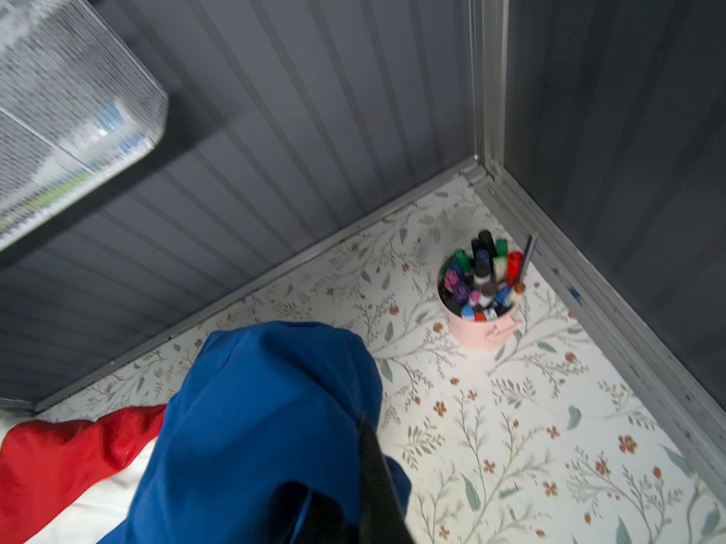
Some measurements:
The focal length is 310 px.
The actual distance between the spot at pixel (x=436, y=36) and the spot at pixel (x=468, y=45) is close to 54mm.
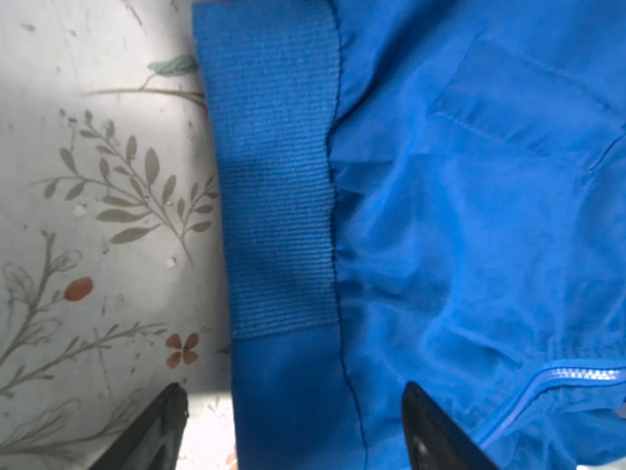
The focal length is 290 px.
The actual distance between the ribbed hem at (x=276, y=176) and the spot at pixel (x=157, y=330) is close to 65mm.
